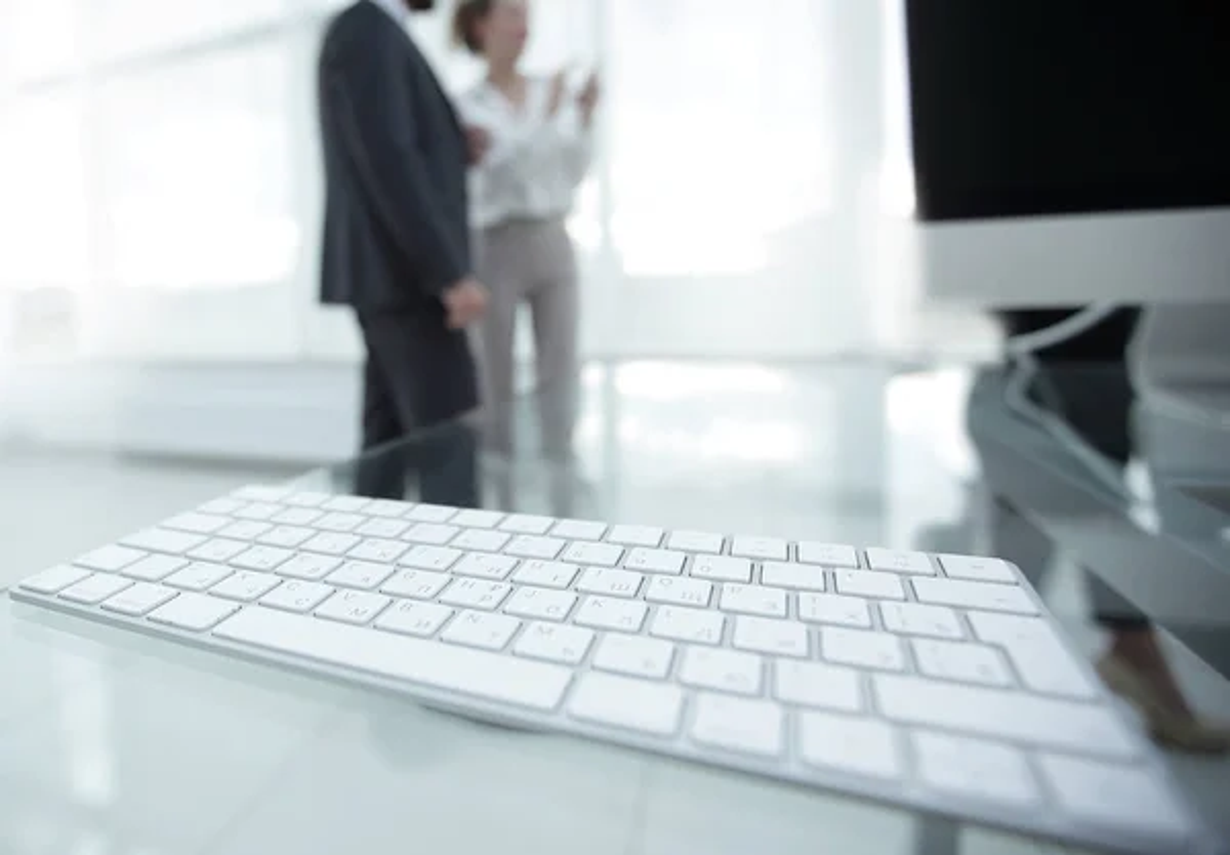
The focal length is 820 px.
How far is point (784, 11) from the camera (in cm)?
245.8
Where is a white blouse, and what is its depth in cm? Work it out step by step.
Position in the image: (525, 154)
Opposite edges: (519, 218), (531, 78)
Size in pixels = sqrt((531 - 519)^2 + (218 - 78)^2) = 141 px
True size: about 39.7 cm
Depth = focal length * true size / size in pixels = 820 * 39.7 / 141 = 230.9 cm
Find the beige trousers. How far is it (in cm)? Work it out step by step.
Position in the image: (554, 329)
Opposite edges: (525, 220), (548, 456)
Size in pixels = sqrt((548 - 525)^2 + (456 - 220)^2) = 237 px
True size: about 67.6 cm
Depth = focal length * true size / size in pixels = 820 * 67.6 / 237 = 233.9 cm
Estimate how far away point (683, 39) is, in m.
2.569
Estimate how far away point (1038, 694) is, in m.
0.548
